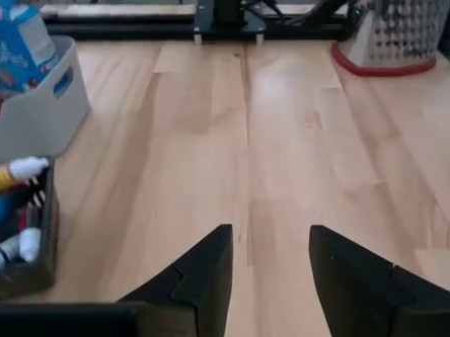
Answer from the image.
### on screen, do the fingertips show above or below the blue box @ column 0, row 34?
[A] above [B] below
B

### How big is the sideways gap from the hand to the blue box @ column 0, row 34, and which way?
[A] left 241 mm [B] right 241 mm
A

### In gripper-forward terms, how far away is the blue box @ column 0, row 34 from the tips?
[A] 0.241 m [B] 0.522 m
A

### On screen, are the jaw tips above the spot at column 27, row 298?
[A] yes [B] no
A

